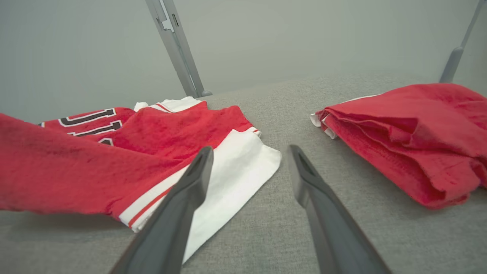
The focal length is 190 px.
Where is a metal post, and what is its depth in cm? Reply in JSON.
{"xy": [177, 49], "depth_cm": 61.9}
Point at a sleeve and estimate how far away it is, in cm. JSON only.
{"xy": [235, 168], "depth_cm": 18.8}
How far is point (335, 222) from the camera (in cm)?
6.5
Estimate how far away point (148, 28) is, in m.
0.573
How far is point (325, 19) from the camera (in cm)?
57.1
